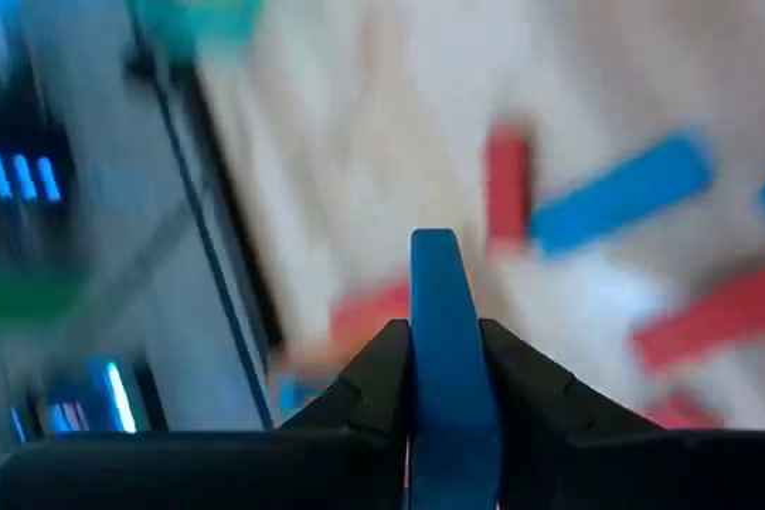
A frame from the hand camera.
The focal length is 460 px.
How much jaw opening does the blue block located at x=667, y=174 require? In cm, please.
Answer:
3 cm
